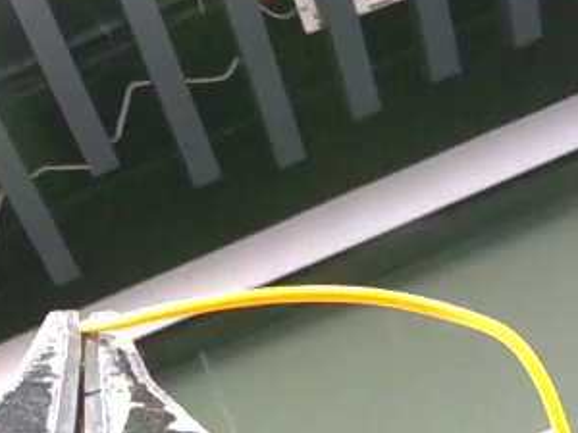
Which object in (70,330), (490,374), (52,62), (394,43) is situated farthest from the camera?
(394,43)

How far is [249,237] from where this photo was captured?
1.49 m

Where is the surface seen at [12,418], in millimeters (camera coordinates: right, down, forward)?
(-31, 23, 89)

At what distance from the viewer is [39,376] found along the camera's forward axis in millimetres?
104

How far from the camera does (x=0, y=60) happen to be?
1255 mm

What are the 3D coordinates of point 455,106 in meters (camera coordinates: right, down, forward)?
(0.287, -0.199, 1.610)

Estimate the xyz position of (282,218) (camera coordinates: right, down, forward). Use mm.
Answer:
(-19, 3, 1509)

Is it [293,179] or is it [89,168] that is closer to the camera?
[89,168]

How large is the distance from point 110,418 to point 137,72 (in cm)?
133.4

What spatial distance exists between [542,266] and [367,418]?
17.09 inches

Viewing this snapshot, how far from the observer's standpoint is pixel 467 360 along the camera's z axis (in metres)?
1.35

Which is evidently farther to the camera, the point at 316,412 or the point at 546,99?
the point at 546,99

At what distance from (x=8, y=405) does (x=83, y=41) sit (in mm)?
1283

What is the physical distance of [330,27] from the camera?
141.7 cm

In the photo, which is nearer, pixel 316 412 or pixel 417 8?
pixel 316 412

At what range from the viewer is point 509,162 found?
153.7 cm

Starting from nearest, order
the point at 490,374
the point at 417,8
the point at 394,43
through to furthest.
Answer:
the point at 490,374
the point at 417,8
the point at 394,43

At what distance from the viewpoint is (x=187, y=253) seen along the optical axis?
1.48m

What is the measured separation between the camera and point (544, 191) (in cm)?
158.2

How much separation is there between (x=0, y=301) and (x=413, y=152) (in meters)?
0.79

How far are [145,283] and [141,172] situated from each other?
0.20 m

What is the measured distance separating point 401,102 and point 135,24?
55.7 cm

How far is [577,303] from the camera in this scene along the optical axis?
4.751ft
